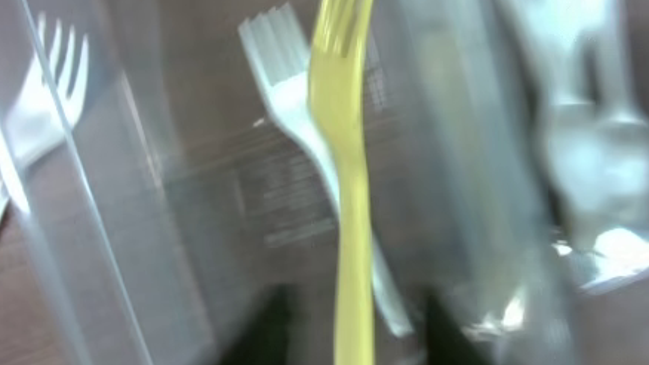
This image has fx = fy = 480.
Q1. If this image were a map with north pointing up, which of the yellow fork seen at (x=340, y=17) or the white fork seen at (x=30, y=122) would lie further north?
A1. The yellow fork

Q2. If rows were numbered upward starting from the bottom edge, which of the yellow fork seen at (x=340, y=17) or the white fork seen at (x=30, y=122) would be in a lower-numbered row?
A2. The white fork

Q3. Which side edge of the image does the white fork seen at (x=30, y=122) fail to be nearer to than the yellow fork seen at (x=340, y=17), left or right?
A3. Right

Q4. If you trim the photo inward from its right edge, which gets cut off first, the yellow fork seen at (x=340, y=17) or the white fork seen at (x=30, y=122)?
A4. The yellow fork

